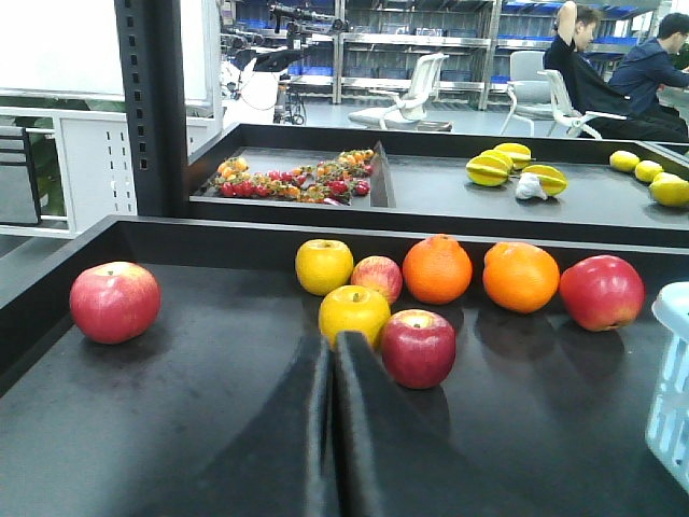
Query: Guess how far the point at column 334, row 259 is from the lens. Use centimeters. Tell me briefly.
Result: About 72 cm from the camera.
Query: Which one is closer to the lens, the point at column 62, row 376 or the point at column 398, row 189, in this image? Tell me briefly.
Result: Should be the point at column 62, row 376.
Query: What's the 3D distance the point at column 306, row 237 to the point at column 213, row 61? Use centimeters. Answer in a sentence.
Result: I'd say 81 cm.
